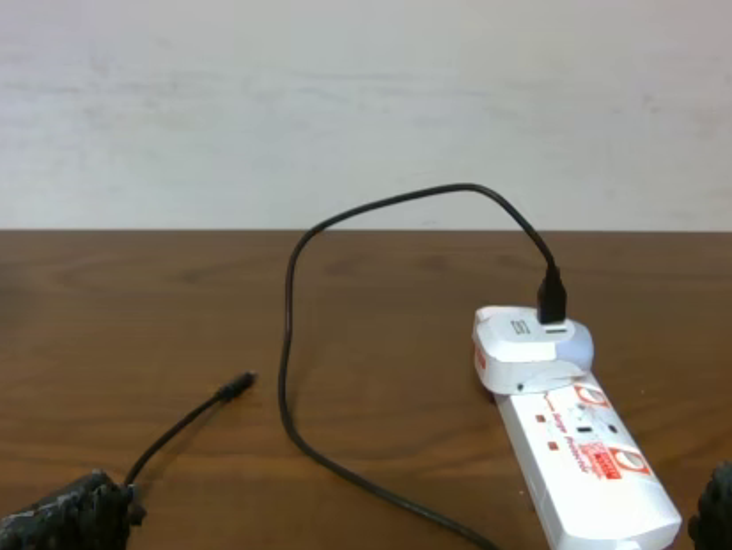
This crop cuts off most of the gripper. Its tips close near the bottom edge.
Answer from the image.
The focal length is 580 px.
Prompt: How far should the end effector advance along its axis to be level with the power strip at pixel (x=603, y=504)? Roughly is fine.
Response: 14 centimetres

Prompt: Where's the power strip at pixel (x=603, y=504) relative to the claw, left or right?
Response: Right

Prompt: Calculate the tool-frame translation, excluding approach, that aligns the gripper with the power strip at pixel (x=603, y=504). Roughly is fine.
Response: Right: 10 centimetres / down: 12 centimetres

